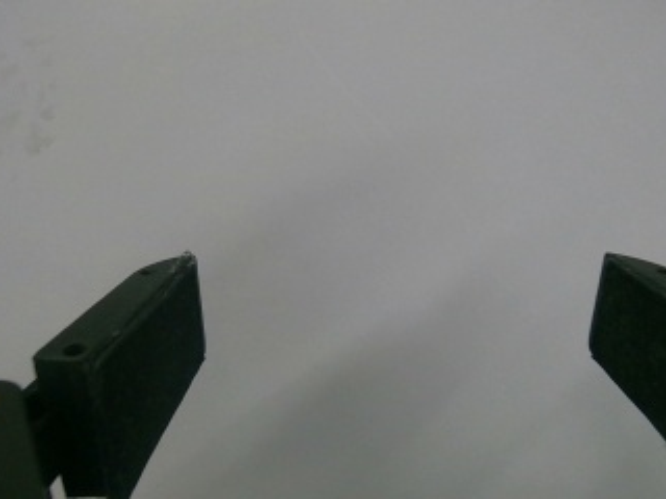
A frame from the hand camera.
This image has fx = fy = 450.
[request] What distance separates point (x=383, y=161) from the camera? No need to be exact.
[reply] Around 184 mm
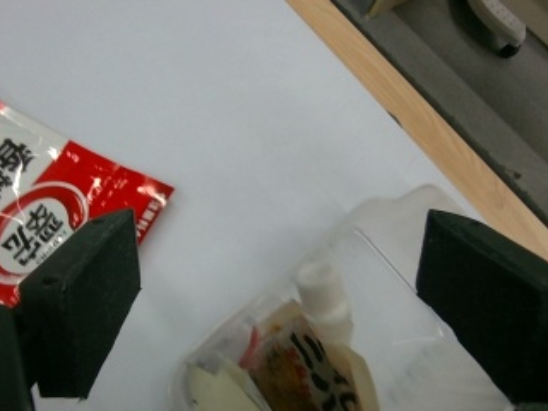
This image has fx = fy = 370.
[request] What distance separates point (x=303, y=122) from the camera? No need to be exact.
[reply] Around 384 mm
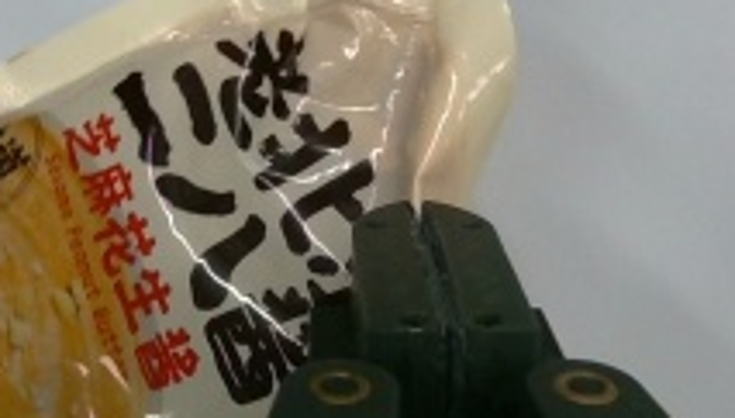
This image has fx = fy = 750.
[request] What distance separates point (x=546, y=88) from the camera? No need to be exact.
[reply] Around 162 mm
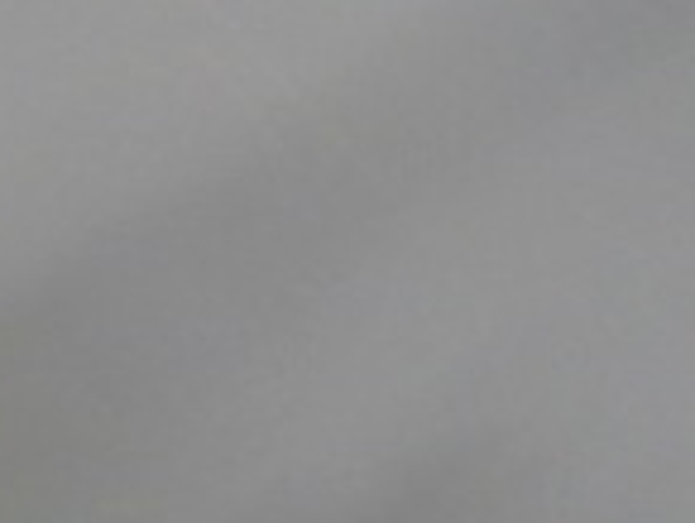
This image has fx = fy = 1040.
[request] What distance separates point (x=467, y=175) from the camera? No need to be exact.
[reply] Around 191 mm
